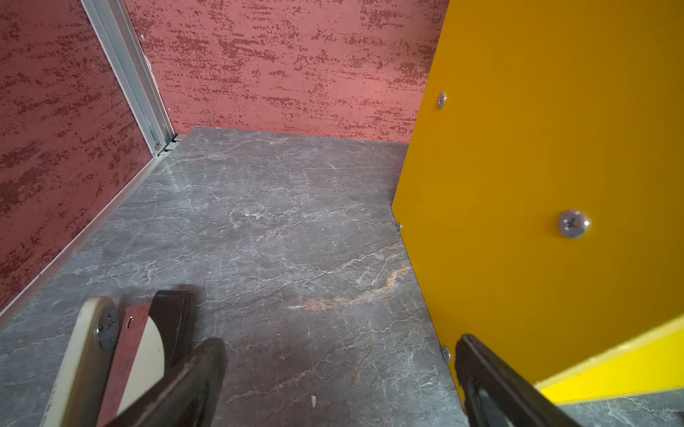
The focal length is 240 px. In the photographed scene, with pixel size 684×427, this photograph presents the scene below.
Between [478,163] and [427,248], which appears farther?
[427,248]

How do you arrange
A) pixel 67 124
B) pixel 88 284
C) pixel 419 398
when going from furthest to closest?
pixel 67 124 → pixel 88 284 → pixel 419 398

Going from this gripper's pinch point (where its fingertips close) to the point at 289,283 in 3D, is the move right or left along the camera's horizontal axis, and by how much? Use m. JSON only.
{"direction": "left", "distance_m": 0.046}

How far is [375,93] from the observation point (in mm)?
402

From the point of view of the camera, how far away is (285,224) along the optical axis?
0.27 metres

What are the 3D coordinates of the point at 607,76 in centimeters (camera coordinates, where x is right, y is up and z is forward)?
(9.2, 4.4, 8.3)

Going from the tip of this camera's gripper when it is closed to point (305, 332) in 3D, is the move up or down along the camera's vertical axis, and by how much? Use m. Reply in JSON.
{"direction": "down", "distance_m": 0.041}

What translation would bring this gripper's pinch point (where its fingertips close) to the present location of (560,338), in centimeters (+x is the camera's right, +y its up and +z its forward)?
(9.0, 0.2, 0.3)

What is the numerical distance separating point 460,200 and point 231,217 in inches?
9.22

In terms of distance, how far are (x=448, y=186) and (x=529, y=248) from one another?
77 millimetres

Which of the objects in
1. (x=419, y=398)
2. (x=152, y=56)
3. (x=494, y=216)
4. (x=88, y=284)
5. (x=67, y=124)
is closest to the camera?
(x=494, y=216)

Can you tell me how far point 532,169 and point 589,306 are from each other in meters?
0.06

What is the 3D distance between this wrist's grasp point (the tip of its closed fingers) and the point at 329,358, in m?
0.10

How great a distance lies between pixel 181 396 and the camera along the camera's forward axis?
0.234 ft

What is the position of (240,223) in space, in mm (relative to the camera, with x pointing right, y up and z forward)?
(-110, -13, 268)

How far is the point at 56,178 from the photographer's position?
27.4 cm

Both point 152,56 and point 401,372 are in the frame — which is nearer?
point 401,372

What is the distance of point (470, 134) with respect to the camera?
0.508ft

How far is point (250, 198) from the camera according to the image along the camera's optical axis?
30.0cm

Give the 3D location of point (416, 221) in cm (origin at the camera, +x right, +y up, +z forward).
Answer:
(7.5, -0.9, 23.4)

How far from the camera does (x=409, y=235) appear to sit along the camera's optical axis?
0.25 m

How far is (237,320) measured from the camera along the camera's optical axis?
0.642 feet

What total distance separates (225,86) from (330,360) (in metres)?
0.41

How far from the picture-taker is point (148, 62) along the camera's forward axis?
14.43 inches

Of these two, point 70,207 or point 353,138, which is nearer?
point 70,207

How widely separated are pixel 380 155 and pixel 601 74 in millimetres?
318

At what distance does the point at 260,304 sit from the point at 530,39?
237 millimetres
